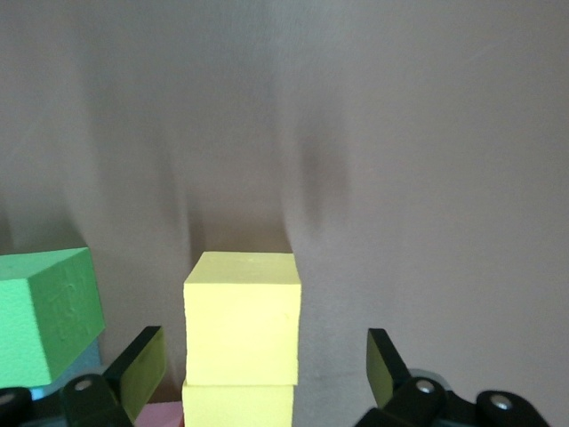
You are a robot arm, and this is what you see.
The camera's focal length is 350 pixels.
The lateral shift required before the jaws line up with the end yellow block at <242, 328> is 11 millimeters left.
